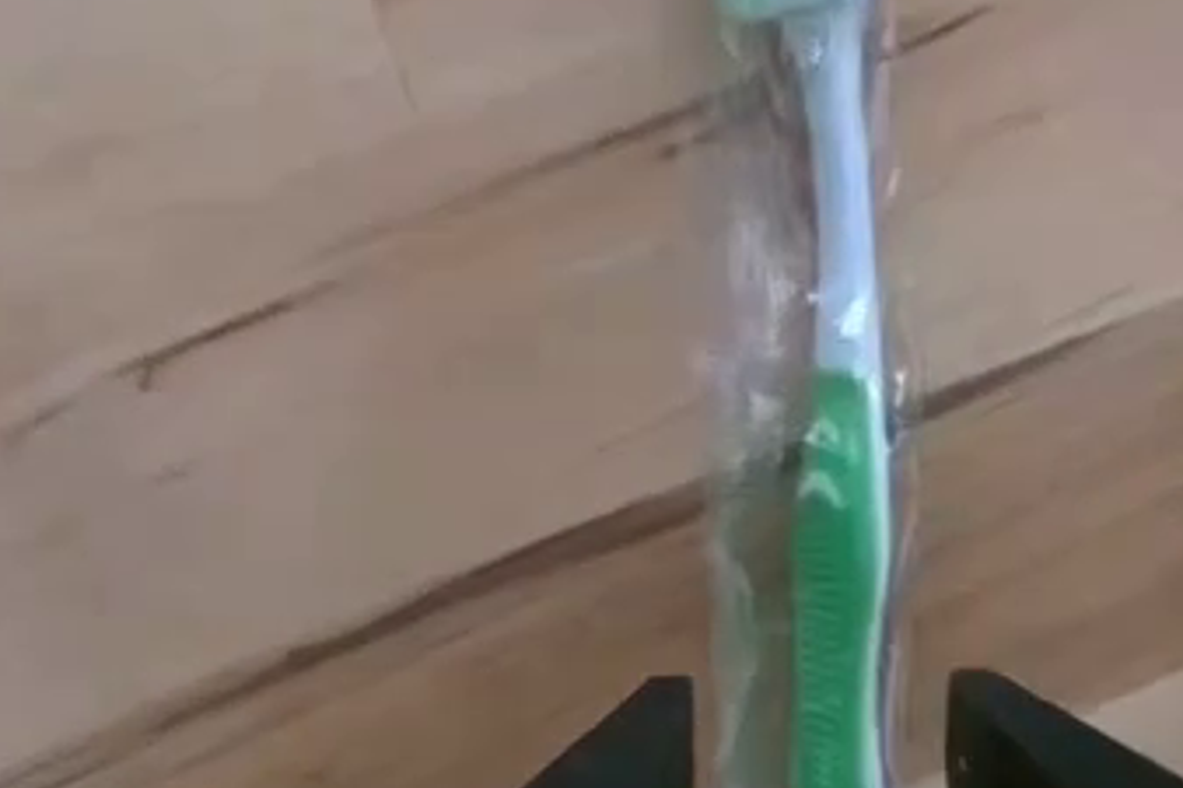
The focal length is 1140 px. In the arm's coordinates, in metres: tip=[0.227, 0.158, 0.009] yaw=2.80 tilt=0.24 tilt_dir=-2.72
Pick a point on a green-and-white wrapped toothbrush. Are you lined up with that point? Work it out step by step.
Green-and-white wrapped toothbrush: at (820, 485)
Going straight down, the gripper lands at: (804, 663)
Gap right in the picture: about 0.002 m
Gap up in the picture: about 0.020 m
Picture right, in the arm's axes = (cos(yaw), sin(yaw)) = (cos(2.80), sin(2.80)) = (-0.942, 0.335)
Picture up, in the arm's axes = (-sin(yaw), cos(yaw)) = (-0.335, -0.942)
Move = gap right * picture right + gap up * picture up = 0.002 * (-0.942, 0.335) + 0.020 * (-0.335, -0.942) = (-0.009, -0.018) m
New position = tip + move = (0.227, 0.158) + (-0.009, -0.018) = (0.218, 0.140) m
Length of the move = sqrt((-0.009)^2 + (-0.018)^2) = 0.02012 m
Lined up (within 0.02 m)? 0.02012 >= 0.02, so no
